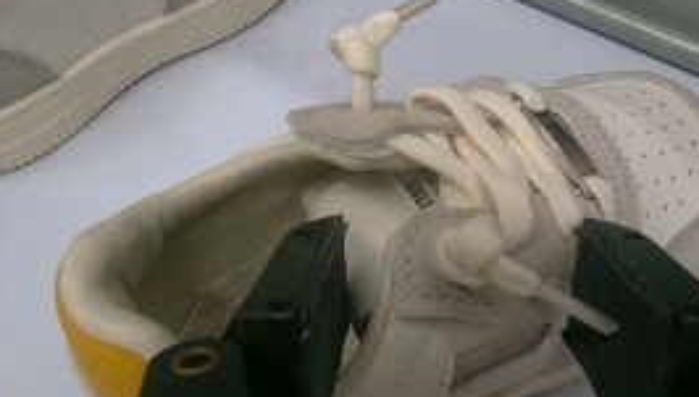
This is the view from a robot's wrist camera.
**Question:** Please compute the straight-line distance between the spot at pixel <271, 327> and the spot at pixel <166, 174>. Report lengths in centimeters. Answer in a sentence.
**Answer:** Between the spot at pixel <271, 327> and the spot at pixel <166, 174>, the distance is 13 centimeters.

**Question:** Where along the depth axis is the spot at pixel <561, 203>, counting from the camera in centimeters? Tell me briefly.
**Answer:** The spot at pixel <561, 203> sits 9 centimeters from the camera.

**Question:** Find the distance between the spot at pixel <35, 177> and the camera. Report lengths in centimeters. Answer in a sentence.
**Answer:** The camera is separated from the spot at pixel <35, 177> by 20 centimeters.

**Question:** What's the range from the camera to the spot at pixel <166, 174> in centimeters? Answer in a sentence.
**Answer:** The distance from the camera to the spot at pixel <166, 174> is 19 centimeters.

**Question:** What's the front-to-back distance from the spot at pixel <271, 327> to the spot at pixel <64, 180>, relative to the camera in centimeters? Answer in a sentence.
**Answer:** The distance from the camera to the spot at pixel <64, 180> exceeds that to the spot at pixel <271, 327> by 13 centimeters.

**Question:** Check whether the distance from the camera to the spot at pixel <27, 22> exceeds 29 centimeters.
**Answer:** no

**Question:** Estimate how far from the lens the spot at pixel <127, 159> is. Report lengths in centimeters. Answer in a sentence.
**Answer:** The spot at pixel <127, 159> appears at a camera distance of 20 centimeters.

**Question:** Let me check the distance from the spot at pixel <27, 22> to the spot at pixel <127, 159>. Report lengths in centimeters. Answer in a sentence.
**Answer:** The distance separating the spot at pixel <27, 22> and the spot at pixel <127, 159> is roughly 5 centimeters.

